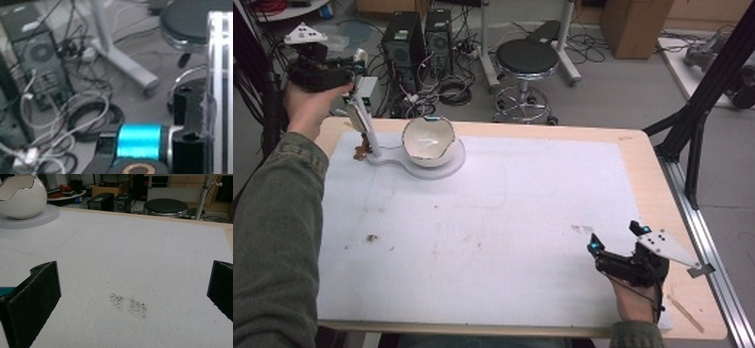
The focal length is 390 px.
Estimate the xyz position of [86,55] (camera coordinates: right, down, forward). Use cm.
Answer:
(-13.7, -15.4, 199.3)

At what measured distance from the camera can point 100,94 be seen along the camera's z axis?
167.3cm

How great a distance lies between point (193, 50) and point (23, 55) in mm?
731

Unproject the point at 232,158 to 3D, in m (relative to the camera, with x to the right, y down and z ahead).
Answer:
(0.026, 0.016, 0.083)

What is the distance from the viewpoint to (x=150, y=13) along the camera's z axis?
2264 mm

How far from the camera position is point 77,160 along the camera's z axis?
1.43 meters

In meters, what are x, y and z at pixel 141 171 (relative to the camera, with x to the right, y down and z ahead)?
(0.005, 0.015, 0.070)

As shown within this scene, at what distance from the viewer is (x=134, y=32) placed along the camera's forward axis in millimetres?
2123

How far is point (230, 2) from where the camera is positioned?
1.19 metres

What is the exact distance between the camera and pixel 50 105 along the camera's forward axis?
167.3cm

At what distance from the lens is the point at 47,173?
138.8 centimetres

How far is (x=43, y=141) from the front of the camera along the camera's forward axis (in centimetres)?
153.5

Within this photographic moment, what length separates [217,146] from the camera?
83 mm
